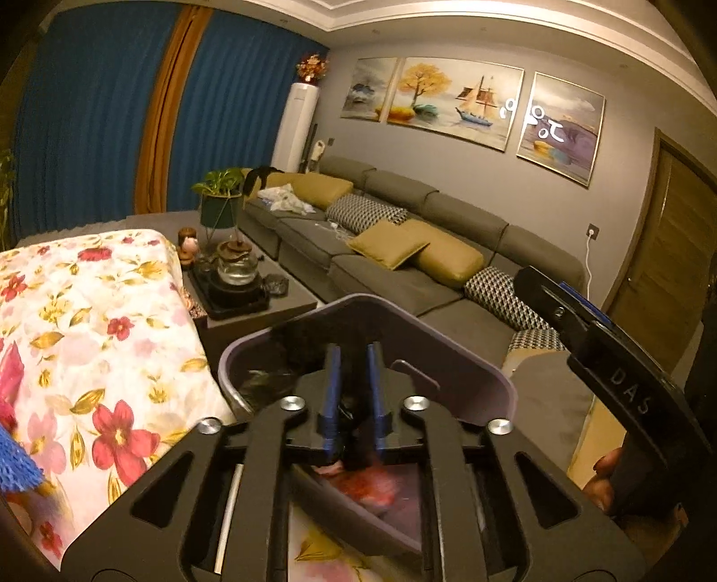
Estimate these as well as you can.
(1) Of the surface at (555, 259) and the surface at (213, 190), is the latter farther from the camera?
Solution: nope
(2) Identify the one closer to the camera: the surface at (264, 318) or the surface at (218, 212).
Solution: the surface at (264, 318)
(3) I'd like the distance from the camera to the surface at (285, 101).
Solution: roughly 2.64 m
